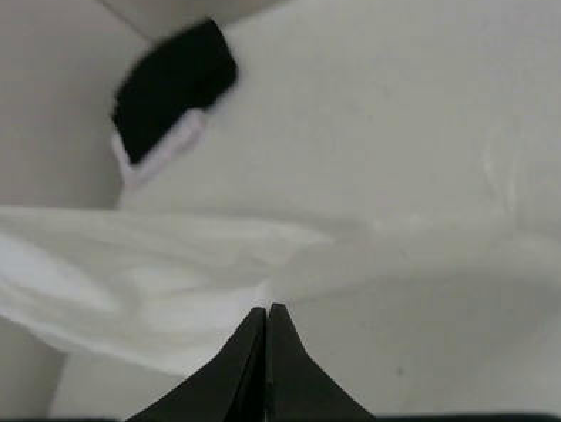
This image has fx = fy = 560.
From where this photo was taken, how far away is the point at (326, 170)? Somewhere near 604 mm.
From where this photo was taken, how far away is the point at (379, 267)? Somewhere near 492 mm.
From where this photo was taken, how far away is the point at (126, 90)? Somewhere near 899 mm.
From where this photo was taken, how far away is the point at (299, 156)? Somewhere near 642 mm.
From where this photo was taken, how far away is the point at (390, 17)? Somewhere near 640 mm.
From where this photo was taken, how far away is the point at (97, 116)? Somewhere near 948 mm.
